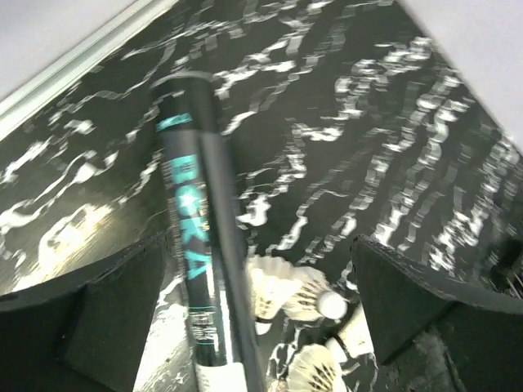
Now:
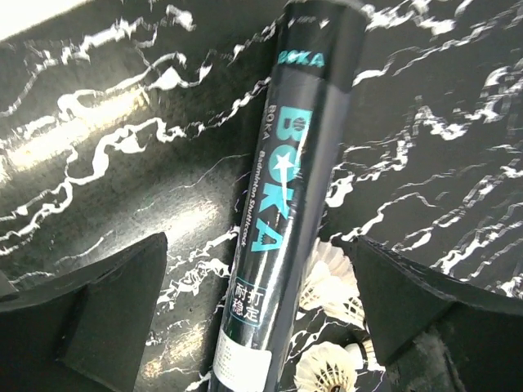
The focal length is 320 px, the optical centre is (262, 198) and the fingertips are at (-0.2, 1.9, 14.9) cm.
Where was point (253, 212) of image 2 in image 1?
[181, 248]
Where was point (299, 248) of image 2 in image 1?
[228, 262]
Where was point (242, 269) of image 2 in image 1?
[190, 299]
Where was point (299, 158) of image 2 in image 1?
[199, 191]
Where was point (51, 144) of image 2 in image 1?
out of view
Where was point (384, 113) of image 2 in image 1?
[268, 139]
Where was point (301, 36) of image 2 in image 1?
[169, 107]
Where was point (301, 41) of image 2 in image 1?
[170, 110]
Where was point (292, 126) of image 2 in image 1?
[184, 170]
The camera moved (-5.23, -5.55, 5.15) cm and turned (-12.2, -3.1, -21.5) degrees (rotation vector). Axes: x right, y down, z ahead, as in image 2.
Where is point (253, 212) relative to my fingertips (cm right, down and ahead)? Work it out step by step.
Match in image 1: (181, 248)
Lens distortion: small
Without the rotation = (181, 248) rotated by (12.2, 3.1, 21.5) degrees = (199, 151)
Shift in y = 151 − 212 = -61 px
Pixels from centre = 151 − 198 = -47 px
Depth = (focal length × move down − pixels from centre × move ahead) ÷ shift = (320 × (-5.55) − (-47) × 5.15) ÷ (-61) = (-1776 − (-242.05)) ÷ (-61) = -1533.95 ÷ (-61) = 25.1 cm
Right of the camera = (x − centre x) × depth ÷ focal length = (253 − 262) × 25.1 ÷ 320 = -0.7 cm
Down from the camera = (y − centre y) × depth ÷ focal length = (212 − 198) × 25.1 ÷ 320 = 1.1 cm
From the fingertips = (right, down, depth) − fingertips = (-0.7, 1.1, 25.1) − (-0.2, 1.9, 14.9) = (-0.5, -0.8, 10.2) cm
Between the fingers? no
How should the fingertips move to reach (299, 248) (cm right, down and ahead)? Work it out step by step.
Match in image 1: (228, 262)
Lens distortion: small
Without the rotation = (228, 262) rotated by (12.2, 3.1, 21.5) degrees = (237, 181)
Shift in y = 181 − 248 = -67 px
Pixels from centre = 181 − 198 = -17 px
Depth = (focal length × move down − pixels from centre × move ahead) ÷ shift = (320 × (-5.55) − (-17) × 5.15) ÷ (-67) = (-1776 − (-87.55)) ÷ (-67) = -1688.45 ÷ (-67) = 25.2 cm
Right of the camera = (x − centre x) × depth ÷ focal length = (299 − 262) × 25.2 ÷ 320 = 2.9 cm
Down from the camera = (y − centre y) × depth ÷ focal length = (248 − 198) × 25.2 ÷ 320 = 3.9 cm
From the fingertips = (right, down, depth) − fingertips = (2.9, 3.9, 25.2) − (-0.2, 1.9, 14.9) = (3.1, 2.0, 10.3) cm
Between the fingers? no
